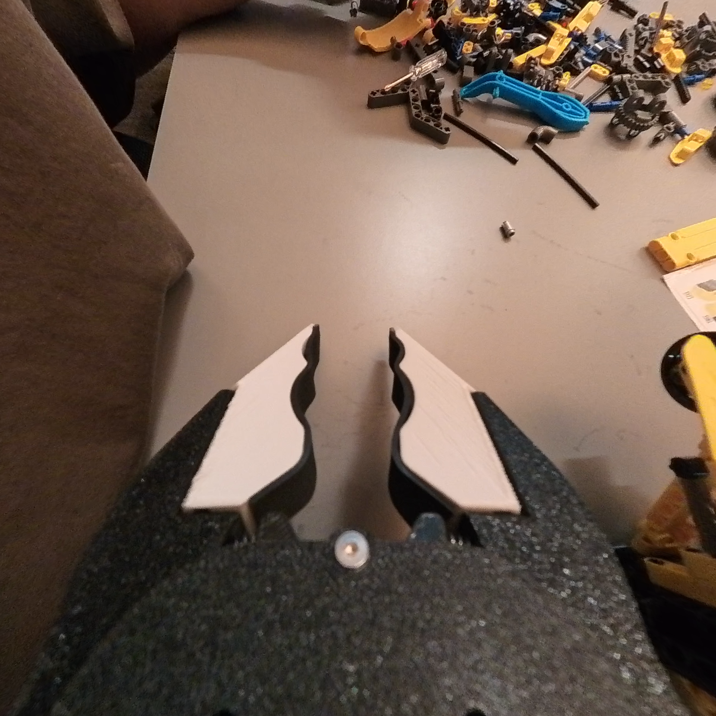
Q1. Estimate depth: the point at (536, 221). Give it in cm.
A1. approx. 20.3 centimetres

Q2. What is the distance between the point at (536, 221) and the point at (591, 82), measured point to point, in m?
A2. approx. 0.164 metres

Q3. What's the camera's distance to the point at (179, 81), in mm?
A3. approx. 222 millimetres

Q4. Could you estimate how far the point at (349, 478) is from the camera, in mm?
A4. approx. 146 millimetres

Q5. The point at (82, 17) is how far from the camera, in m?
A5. approx. 0.195 metres

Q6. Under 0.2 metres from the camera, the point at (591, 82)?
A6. no

